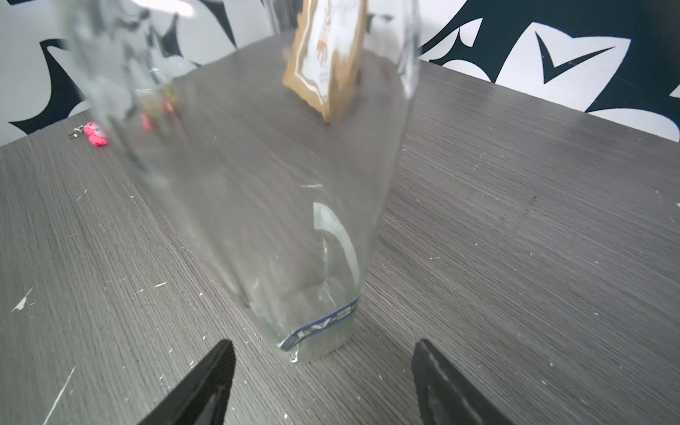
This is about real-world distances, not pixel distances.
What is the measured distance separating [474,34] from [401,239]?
1.170ft

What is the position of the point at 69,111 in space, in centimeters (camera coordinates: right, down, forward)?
(-49.8, -18.3, 45.5)

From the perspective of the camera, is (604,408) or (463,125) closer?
(604,408)

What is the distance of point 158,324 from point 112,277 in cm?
7.7

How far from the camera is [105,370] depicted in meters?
0.18

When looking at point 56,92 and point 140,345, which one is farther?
point 56,92

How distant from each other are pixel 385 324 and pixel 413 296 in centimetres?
3.2

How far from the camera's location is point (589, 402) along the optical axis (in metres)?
0.15

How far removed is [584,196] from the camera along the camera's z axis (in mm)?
239

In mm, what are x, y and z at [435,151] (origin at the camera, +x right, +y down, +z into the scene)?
(131, -72, 293)

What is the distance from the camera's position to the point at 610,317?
174 millimetres

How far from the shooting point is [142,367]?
18.2 cm

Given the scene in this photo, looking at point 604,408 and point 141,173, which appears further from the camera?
point 141,173

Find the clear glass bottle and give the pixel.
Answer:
[258,165]

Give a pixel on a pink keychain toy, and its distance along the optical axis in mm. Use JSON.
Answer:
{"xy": [96, 133], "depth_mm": 362}

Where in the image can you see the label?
[324, 323]

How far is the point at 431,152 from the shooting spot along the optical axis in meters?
0.29

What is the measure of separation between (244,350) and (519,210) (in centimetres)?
27.6

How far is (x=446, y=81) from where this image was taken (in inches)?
15.47

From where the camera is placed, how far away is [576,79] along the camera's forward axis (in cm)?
31.3
